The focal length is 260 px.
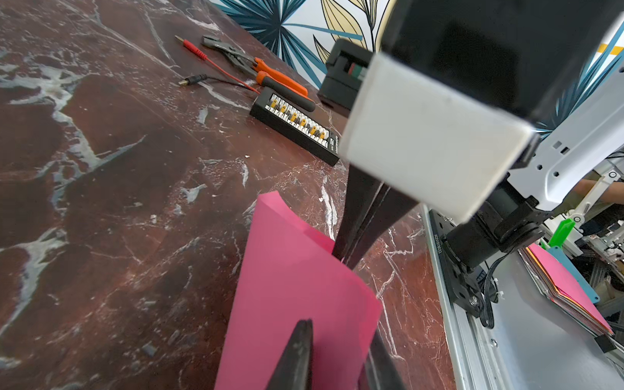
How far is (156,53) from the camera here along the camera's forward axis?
33.3 centimetres

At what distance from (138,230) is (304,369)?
16.3 cm

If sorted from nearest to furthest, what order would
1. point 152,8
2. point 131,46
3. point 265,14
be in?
1. point 131,46
2. point 152,8
3. point 265,14

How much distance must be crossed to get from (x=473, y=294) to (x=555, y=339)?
24.7 cm

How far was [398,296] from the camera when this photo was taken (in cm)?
29.2

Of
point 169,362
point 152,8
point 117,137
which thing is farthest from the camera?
point 152,8

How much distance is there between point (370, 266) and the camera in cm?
29.9

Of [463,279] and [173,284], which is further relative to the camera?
[463,279]

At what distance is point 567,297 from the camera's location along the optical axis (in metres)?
0.528

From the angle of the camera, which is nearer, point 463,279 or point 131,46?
point 131,46

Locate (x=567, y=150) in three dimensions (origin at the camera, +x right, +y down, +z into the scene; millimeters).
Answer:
(318, -51, 291)

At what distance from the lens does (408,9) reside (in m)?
0.039

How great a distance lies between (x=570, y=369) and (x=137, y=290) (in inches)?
24.23

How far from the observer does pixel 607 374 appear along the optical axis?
0.467 meters

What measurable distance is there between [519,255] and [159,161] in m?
0.802

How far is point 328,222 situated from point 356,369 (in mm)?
236

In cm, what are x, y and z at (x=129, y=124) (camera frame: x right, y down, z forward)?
(-16.0, -5.9, 24.0)

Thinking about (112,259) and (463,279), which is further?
(463,279)

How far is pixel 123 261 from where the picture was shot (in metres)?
0.171

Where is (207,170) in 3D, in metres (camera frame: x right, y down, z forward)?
(-0.099, -0.023, 0.256)

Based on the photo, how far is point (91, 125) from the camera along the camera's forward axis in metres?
0.219

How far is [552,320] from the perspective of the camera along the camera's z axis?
0.486 m

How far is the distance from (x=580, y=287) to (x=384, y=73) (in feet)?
3.180
